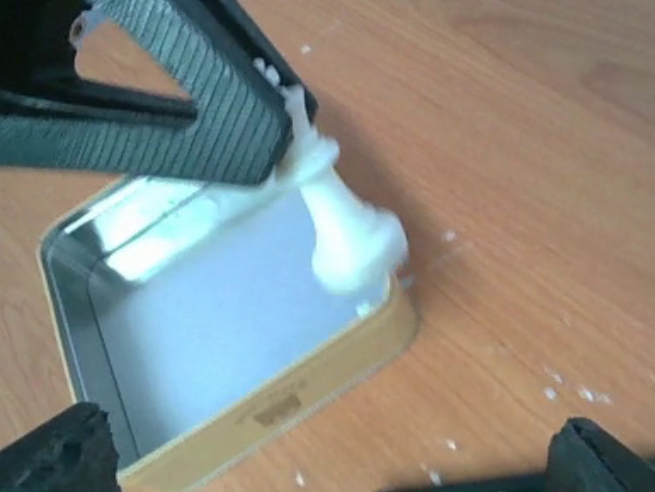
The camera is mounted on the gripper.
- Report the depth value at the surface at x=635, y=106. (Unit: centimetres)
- Approx. 39.2 cm
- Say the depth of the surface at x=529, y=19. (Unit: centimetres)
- Approx. 44.9 cm
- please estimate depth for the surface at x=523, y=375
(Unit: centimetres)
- Approx. 34.5 cm
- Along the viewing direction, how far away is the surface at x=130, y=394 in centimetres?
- Approx. 41.7 cm
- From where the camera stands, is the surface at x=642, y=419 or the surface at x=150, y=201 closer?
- The surface at x=642, y=419
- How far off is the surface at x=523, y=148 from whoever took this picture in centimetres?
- Approx. 40.5 cm
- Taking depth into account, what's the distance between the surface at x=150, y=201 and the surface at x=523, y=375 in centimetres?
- Approx. 26.5 cm
